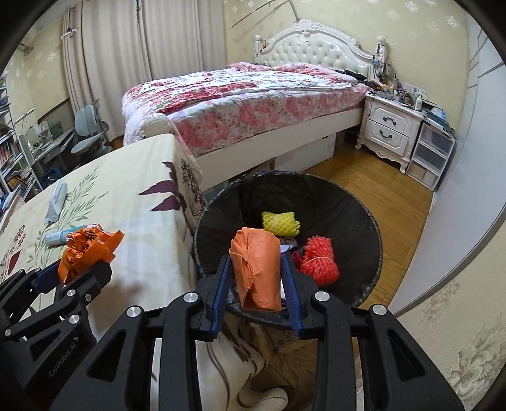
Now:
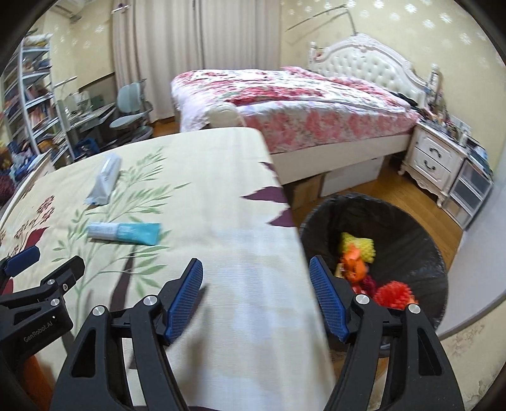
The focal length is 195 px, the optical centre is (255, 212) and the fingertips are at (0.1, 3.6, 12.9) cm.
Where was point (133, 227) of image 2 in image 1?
[69, 231]
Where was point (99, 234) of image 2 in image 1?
[51, 241]
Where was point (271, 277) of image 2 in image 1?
[145, 250]
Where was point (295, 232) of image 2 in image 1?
[172, 213]
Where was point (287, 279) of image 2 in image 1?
[155, 250]
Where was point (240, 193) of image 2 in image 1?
[138, 191]
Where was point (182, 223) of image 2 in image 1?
[98, 222]
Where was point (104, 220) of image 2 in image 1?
[55, 231]
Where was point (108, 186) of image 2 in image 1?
[58, 207]
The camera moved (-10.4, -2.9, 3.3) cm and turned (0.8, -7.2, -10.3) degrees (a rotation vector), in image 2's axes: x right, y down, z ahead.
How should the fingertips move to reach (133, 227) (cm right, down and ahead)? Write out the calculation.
Same point in image 1: (69, 231)
Lens distortion: too large to triangulate
Depth: about 16.3 cm
Right of the camera: about -11.9 cm
Down from the camera: about 1.4 cm
From the fingertips = (right, down, depth) - fingertips = (-11.9, 1.4, 16.3) - (0.1, 3.6, 12.9) = (-12.0, -2.2, 3.4) cm
Between the fingers? no
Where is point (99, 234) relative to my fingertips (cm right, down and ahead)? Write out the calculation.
Same point in image 1: (51, 241)
Lens distortion: too large to triangulate
Depth: about 15.3 cm
Right of the camera: about -16.2 cm
Down from the camera: about 2.2 cm
From the fingertips = (right, down, depth) - fingertips = (-16.2, 2.2, 15.3) - (0.1, 3.6, 12.9) = (-16.3, -1.4, 2.4) cm
Between the fingers? no
